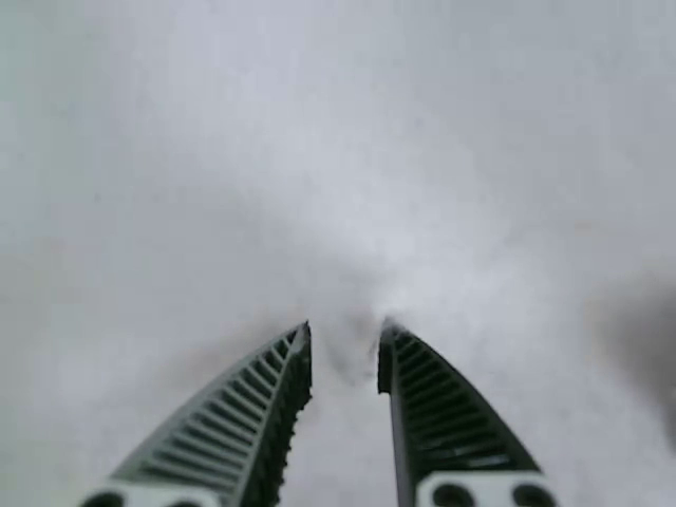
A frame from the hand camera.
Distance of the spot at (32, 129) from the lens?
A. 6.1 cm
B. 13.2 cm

B

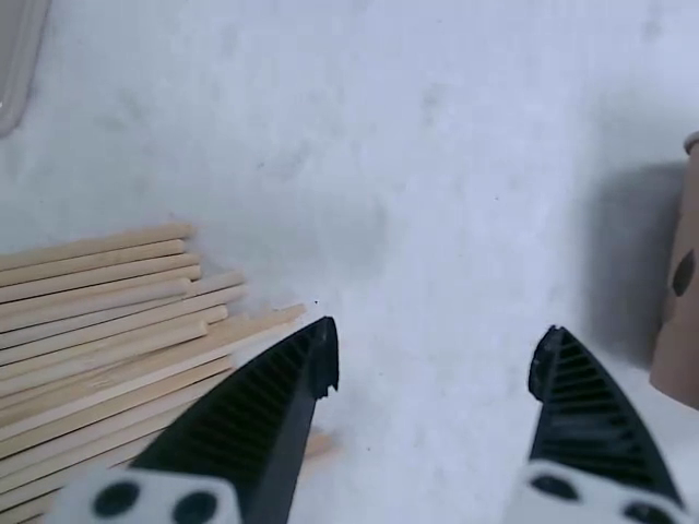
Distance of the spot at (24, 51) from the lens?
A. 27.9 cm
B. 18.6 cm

B

